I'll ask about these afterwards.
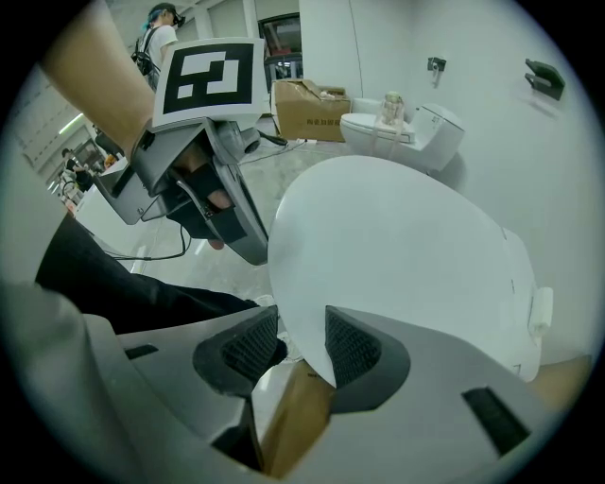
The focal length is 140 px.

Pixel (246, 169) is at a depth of 118.8 centimetres.
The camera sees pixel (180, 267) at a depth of 67.9 centimetres.
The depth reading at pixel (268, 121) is 207.0 centimetres.
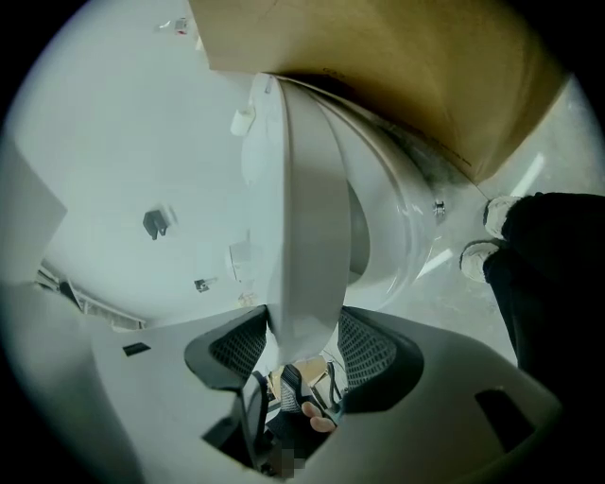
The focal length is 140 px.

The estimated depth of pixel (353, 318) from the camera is 8.2 centimetres.
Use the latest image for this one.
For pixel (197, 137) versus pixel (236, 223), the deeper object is pixel (236, 223).
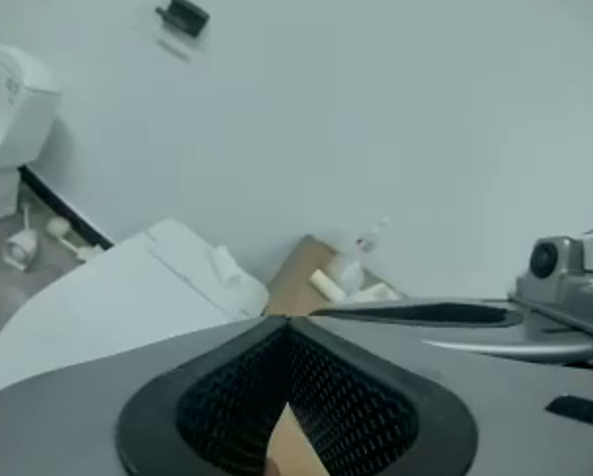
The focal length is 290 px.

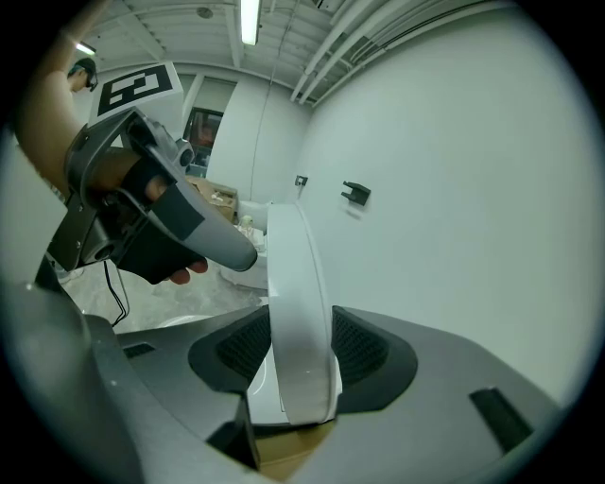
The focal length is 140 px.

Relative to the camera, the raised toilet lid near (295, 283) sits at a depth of 9.7 centimetres.
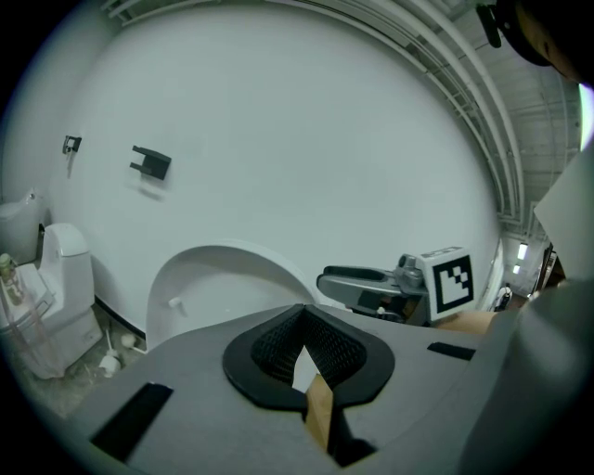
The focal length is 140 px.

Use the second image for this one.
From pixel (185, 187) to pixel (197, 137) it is 30.1 centimetres.
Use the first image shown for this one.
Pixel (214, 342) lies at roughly 5.3 centimetres from the camera.
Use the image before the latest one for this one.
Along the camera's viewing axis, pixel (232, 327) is 6.1 centimetres out.
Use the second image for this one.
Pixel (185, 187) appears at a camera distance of 66.3 centimetres.
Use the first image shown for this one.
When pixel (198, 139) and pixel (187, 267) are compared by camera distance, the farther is pixel (187, 267).
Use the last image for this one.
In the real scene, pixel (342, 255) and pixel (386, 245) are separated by 24.8 centimetres, point to point.
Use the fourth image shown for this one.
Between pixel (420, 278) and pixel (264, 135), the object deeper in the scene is pixel (264, 135).
